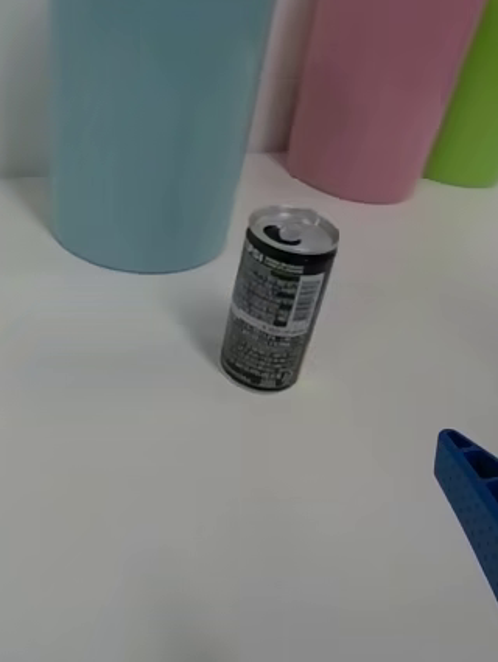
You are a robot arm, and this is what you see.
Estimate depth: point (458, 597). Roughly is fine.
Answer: Depth: 29 cm.
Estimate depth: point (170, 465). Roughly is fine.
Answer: Depth: 32 cm.
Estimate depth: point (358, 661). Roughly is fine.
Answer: Depth: 26 cm.
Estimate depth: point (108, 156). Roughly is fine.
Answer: Depth: 41 cm.
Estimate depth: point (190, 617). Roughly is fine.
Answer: Depth: 26 cm.
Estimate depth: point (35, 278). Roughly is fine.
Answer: Depth: 44 cm.
